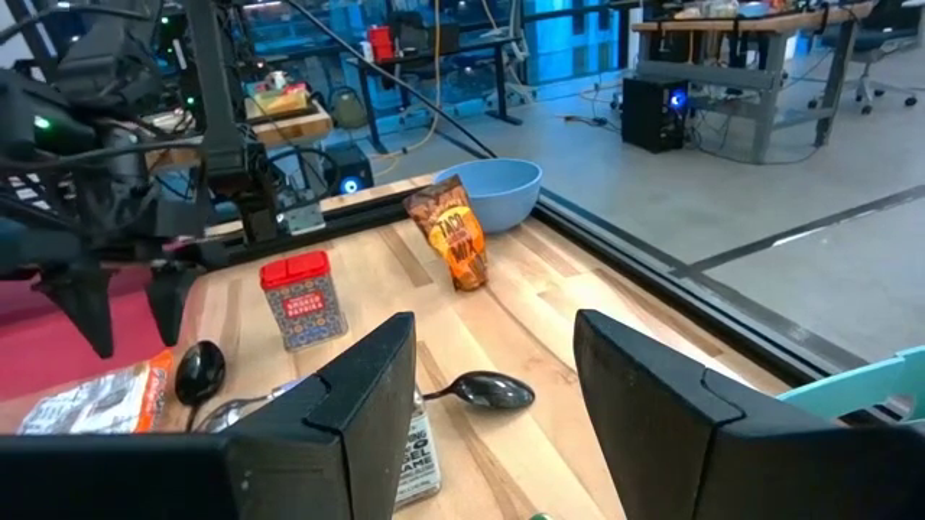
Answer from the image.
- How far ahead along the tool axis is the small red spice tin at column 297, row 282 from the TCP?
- 0.31 m more.
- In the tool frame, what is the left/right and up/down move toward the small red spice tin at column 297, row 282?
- Go 0.17 m to the left and 0.12 m down.
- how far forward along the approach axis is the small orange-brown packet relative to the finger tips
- Something like 0.40 m.
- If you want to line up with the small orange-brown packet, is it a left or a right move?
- Easy: left.
